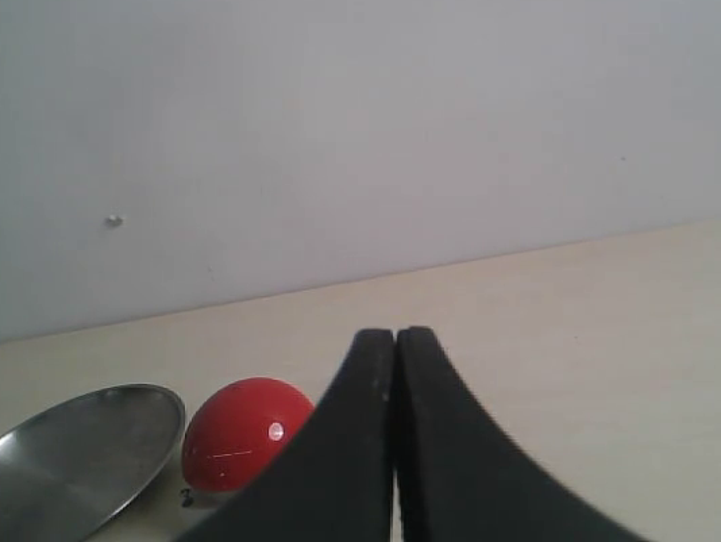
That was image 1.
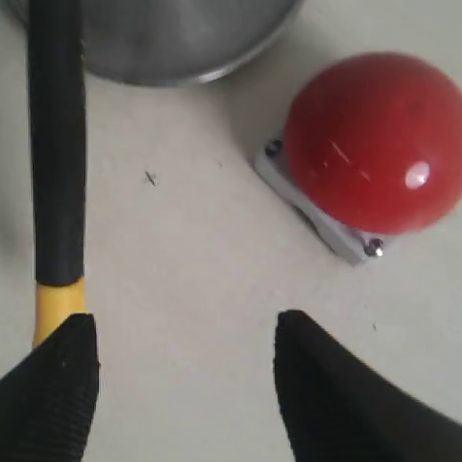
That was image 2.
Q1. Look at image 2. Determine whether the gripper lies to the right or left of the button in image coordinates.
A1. Left.

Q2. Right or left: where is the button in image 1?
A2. Left.

